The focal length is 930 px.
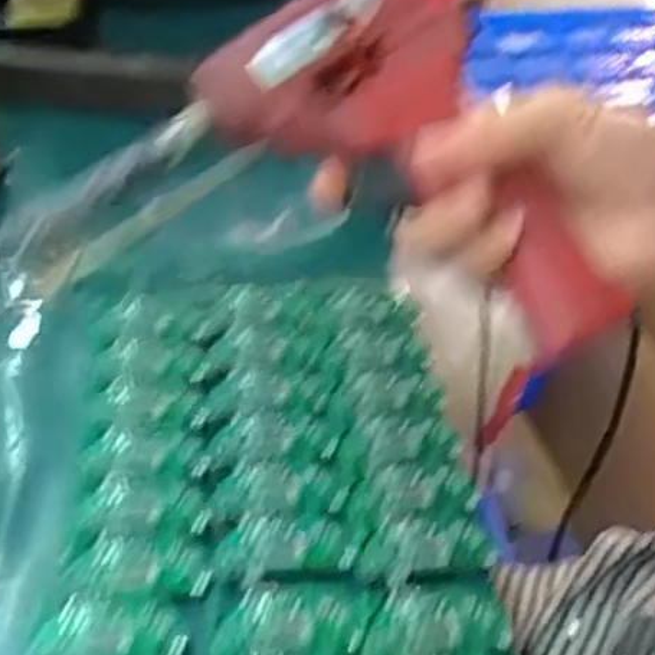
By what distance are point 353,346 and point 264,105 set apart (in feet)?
0.407

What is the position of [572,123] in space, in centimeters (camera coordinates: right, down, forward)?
(8.1, -6.7, 30.2)

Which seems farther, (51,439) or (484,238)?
(51,439)

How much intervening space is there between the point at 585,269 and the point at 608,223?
0.056 feet

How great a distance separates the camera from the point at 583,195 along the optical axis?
29.9 cm

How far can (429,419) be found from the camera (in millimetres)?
368

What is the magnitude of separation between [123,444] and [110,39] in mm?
348

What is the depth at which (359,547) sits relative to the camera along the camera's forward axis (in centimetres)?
32.6

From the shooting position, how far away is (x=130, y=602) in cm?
30.6

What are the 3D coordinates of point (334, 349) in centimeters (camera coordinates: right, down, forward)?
(0.3, 0.9, 39.3)

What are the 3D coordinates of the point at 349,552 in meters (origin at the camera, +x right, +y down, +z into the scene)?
(0.008, 0.079, 0.324)

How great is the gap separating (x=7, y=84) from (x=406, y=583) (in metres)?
0.364

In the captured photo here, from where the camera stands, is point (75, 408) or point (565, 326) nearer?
point (565, 326)

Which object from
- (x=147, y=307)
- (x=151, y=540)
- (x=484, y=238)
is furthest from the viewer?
(x=147, y=307)

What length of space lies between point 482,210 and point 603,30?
1.237 meters

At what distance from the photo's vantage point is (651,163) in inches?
12.15

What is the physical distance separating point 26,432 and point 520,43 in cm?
114.0

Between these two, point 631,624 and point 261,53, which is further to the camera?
point 631,624

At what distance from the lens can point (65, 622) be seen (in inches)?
11.74

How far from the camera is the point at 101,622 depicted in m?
0.300

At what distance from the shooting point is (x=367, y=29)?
1.033ft

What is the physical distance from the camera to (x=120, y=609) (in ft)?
0.996

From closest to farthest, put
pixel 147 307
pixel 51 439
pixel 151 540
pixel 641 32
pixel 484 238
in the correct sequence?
pixel 484 238 → pixel 151 540 → pixel 51 439 → pixel 147 307 → pixel 641 32
